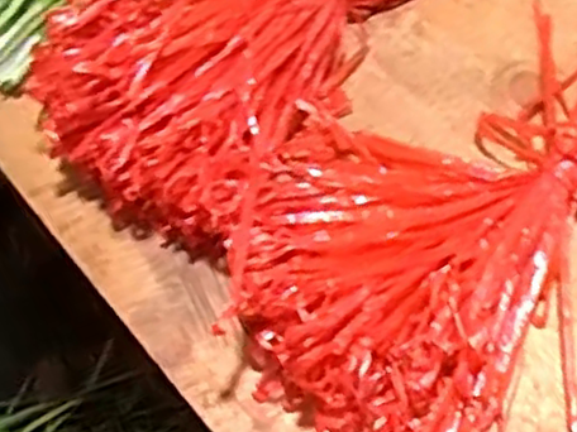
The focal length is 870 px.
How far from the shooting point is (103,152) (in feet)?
1.571

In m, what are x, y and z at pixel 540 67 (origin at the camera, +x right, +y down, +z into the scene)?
(0.161, -0.095, 0.546)

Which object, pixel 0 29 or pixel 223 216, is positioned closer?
pixel 223 216

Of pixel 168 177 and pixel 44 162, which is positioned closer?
pixel 168 177

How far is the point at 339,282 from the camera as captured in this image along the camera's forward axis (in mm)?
428

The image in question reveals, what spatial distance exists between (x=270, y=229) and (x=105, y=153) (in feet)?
0.324

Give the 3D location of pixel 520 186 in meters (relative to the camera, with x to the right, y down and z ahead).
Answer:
(0.127, -0.016, 0.466)

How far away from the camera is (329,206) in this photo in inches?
18.06

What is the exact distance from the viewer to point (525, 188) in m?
0.463

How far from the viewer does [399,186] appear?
0.473m

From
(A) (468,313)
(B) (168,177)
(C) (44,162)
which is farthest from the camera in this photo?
(C) (44,162)

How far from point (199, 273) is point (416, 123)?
0.162m

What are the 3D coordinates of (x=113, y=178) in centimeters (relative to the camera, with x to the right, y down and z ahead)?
(-9.4, -2.0, 48.7)

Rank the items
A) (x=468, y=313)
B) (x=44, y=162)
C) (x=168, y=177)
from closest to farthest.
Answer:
(x=468, y=313) → (x=168, y=177) → (x=44, y=162)

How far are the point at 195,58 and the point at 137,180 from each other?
0.080m

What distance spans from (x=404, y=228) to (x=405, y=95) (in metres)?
0.126

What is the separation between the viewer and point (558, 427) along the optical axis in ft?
1.384

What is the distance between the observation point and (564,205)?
0.460m

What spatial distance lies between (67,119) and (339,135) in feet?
0.498

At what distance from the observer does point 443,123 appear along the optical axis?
1.761ft

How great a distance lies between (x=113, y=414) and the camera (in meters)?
0.996

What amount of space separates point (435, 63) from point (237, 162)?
0.164m
